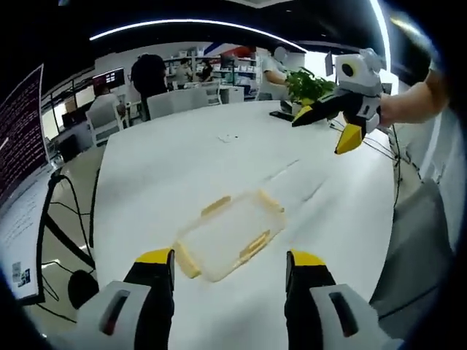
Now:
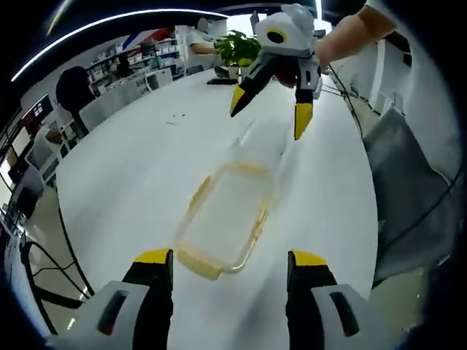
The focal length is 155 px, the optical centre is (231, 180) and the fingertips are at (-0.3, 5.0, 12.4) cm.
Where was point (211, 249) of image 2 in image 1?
[201, 254]
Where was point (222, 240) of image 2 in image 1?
[213, 251]
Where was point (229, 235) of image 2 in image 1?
[221, 250]
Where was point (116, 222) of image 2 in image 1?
[139, 203]
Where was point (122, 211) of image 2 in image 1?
[148, 197]
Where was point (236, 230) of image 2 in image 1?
[229, 248]
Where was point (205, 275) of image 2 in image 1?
[185, 271]
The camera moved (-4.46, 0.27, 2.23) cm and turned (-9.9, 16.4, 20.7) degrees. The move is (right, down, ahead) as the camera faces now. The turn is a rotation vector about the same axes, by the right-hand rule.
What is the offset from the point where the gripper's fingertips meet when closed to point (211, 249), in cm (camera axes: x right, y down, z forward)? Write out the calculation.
Same point in image 1: (201, 254)
Lens distortion: small
With the camera's turn undone = (201, 254) rotated by (9.9, -16.4, -20.7) degrees = (181, 241)
Shift in x = 181 - 211 = -30 px
Pixels from centre = 181 - 231 = -50 px
Depth = (focal length · move right - pixels from centre · move ahead) / shift = (155 · (-4.46) - (-50) · 2.23) / (-30) = (-691.3 - (-111.5)) / (-30) = -579.8 / (-30) = 19.3 cm
Right of the camera ≈ -2.8 cm
Down from the camera ≈ 9.3 cm
Offset = (right, down, depth) - fingertips = (-2.8, 9.3, 19.3) - (-0.3, 5.0, 12.4) = (-2.5, 4.3, 6.9) cm
Between the fingers? no
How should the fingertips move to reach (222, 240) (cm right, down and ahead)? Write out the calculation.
Same point in image 1: (213, 251)
Lens distortion: small
With the camera's turn undone = (213, 251) rotated by (9.9, -16.4, -20.7) degrees = (191, 233)
Shift in x = 191 - 222 = -31 px
Pixels from centre = 191 - 231 = -40 px
Depth = (focal length · move right - pixels from centre · move ahead) / shift = (155 · (-4.46) - (-40) · 2.23) / (-31) = (-691.3 - (-89.2)) / (-31) = -602.1 / (-31) = 19.4 cm
Right of the camera ≈ -1.2 cm
Down from the camera ≈ 7.9 cm
Offset = (right, down, depth) - fingertips = (-1.2, 7.9, 19.4) - (-0.3, 5.0, 12.4) = (-0.9, 2.9, 7.0) cm
Between the fingers? no
